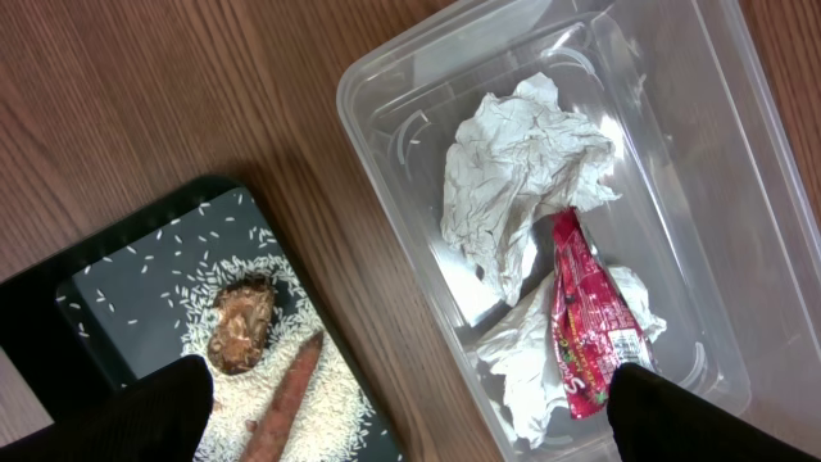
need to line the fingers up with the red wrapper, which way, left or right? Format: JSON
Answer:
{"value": "right"}
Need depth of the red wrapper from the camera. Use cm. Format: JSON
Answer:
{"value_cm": 27.2}
